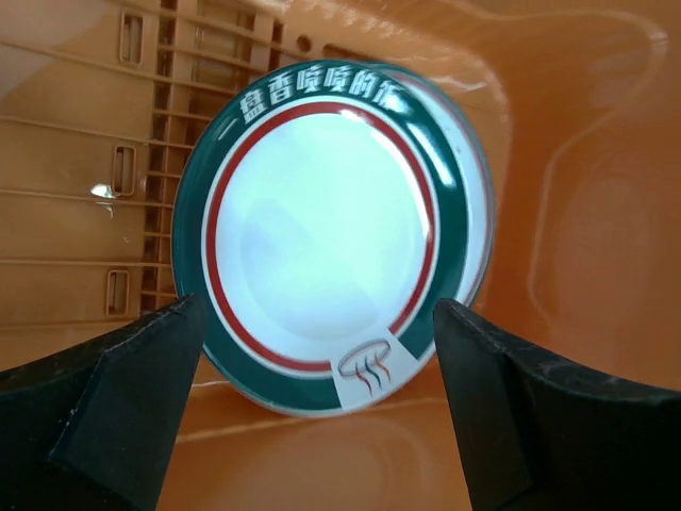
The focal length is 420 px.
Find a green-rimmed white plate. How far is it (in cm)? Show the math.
Pixel: (319, 234)
Opposite edges: (333, 60), (333, 414)
Size in the image = 414 − 60 = 354 px
Physical size ≈ 17.4 cm
Distance = focal length × physical size / size in the image = 420 × 17.4 / 354 = 20.6 cm
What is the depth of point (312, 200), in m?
0.210
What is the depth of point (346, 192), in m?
0.216
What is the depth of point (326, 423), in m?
0.234
